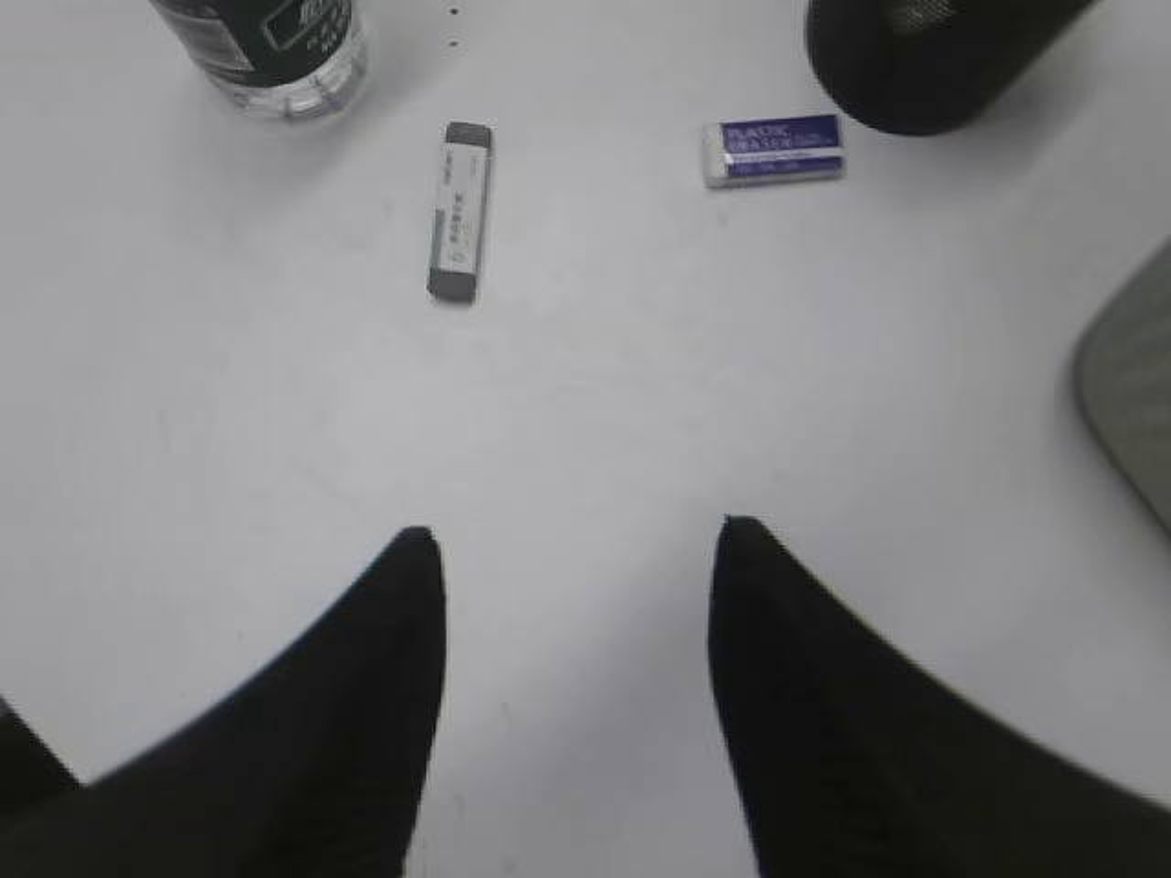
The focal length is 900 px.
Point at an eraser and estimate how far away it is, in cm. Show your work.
Location: (765, 150)
Edges: (702, 157), (843, 146)
Size in the image = √((843 − 702)² + (157 − 146)²) = 141 px
Real size ≈ 4.8 cm
Distance from the camera = focal length × real size / size in the image = 900 × 4.8 / 141 = 30.6 cm
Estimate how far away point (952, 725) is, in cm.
7.4
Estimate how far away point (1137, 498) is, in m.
0.312
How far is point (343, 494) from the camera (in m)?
0.301
